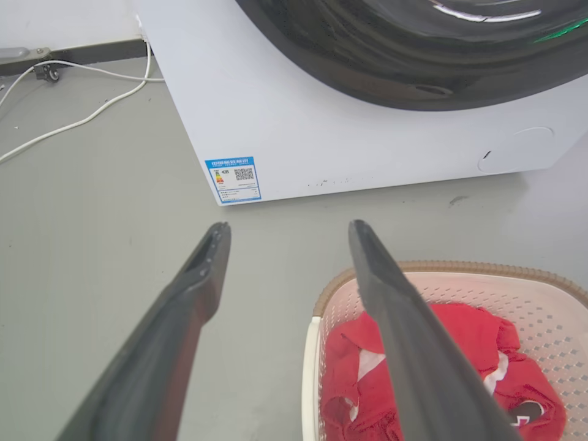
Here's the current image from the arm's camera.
Please identify which of the surface at <582, 361> and the surface at <0, 28> is nearest the camera. the surface at <582, 361>
Please identify which of the surface at <517, 236> and the basket at <525, 281> is nearest the camera. the basket at <525, 281>
Please identify which of the surface at <54, 211> and the surface at <273, 188> is nearest the camera. the surface at <273, 188>
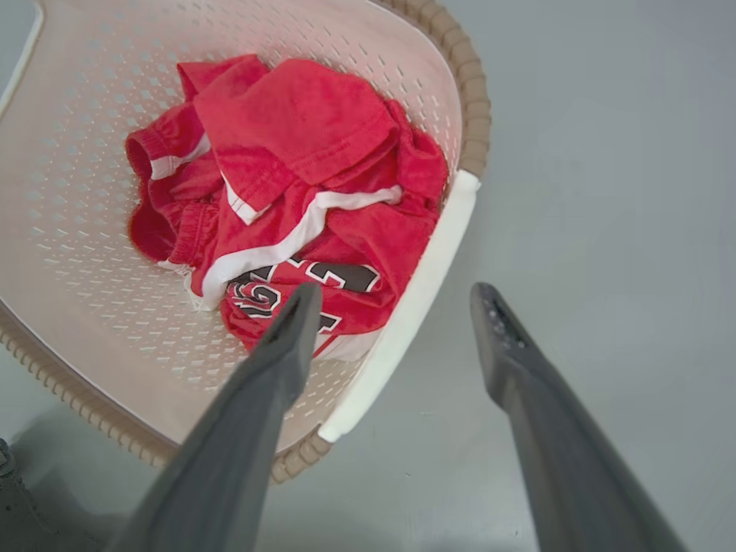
Please identify which of the surface at <326, 475> and the surface at <177, 361> is nearest the camera. the surface at <177, 361>
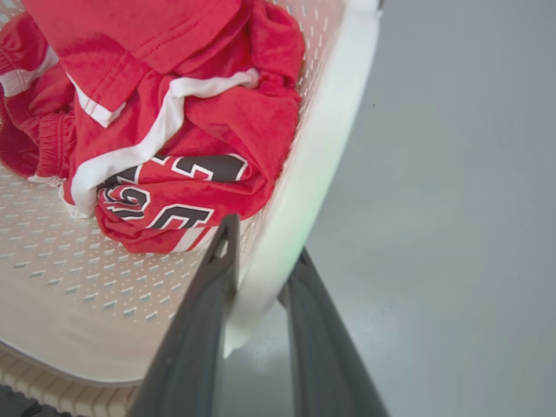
Please identify which of the surface at <462, 141> and the surface at <255, 28> is nearest the camera. the surface at <255, 28>
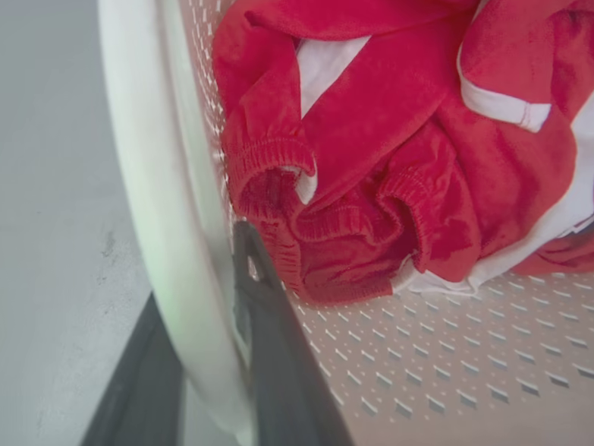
Please identify which of the jersey at <425, 137> and the surface at <83, 115> is nearest the camera. the jersey at <425, 137>
